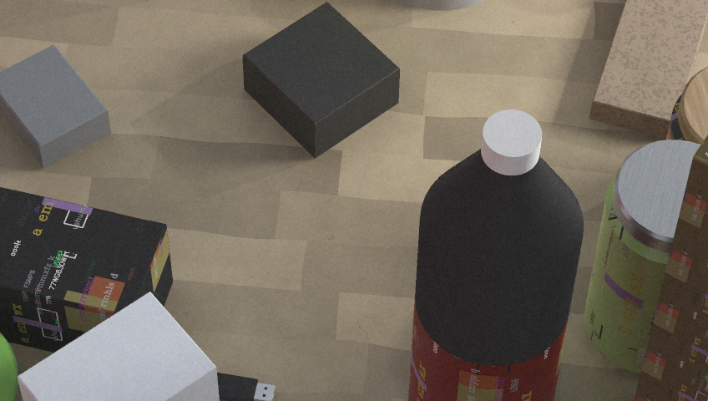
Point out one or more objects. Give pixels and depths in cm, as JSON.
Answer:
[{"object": "box", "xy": [321, 79], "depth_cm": 140.4}, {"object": "bottle", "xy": [495, 272], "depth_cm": 107.3}]

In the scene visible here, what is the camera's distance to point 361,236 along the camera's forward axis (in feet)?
4.521

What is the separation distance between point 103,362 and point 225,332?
0.451 ft

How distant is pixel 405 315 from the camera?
52.84 inches

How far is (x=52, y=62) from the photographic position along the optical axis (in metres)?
1.426

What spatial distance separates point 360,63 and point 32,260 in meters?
0.276

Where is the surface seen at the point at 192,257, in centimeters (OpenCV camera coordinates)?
(-10.7, 3.8, 136.7)

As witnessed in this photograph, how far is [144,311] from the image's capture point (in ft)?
4.046

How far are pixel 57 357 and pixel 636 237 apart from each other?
1.143ft

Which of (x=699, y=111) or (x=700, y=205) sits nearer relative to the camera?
(x=700, y=205)

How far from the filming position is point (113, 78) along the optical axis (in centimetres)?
145.4

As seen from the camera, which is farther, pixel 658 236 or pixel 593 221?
pixel 593 221

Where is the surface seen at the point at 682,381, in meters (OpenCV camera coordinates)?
(0.187, 0.103, 1.172)

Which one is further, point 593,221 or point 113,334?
point 593,221

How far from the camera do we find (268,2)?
149.5 cm

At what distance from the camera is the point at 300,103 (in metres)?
1.392

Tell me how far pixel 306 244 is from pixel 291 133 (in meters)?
0.091

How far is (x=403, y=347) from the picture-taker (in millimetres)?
1328
